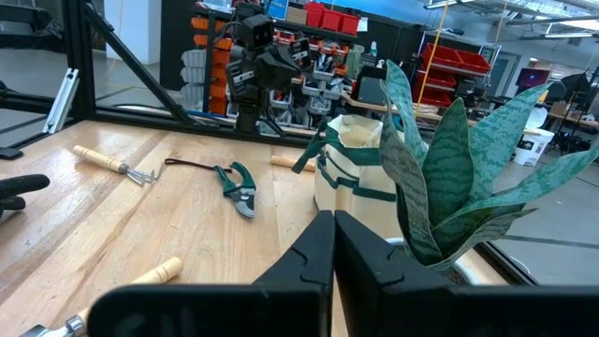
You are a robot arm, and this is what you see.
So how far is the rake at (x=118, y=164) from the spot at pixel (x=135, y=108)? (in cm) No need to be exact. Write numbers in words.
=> Thirty-six centimetres
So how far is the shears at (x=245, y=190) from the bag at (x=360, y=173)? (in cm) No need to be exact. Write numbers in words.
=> Twenty centimetres
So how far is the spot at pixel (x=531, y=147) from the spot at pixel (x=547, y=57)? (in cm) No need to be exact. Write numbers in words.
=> One hundred forty-five centimetres
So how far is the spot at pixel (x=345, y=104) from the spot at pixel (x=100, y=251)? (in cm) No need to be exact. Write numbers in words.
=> Two hundred twenty-three centimetres
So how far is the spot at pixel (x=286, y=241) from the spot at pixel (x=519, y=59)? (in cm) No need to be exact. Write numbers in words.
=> Five hundred thirty-seven centimetres
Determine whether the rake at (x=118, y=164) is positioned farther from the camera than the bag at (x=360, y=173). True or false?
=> True
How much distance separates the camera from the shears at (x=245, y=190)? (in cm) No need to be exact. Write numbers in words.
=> Forty-seven centimetres
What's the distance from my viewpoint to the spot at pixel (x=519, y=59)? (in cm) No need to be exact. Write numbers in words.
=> Four hundred thirty-six centimetres
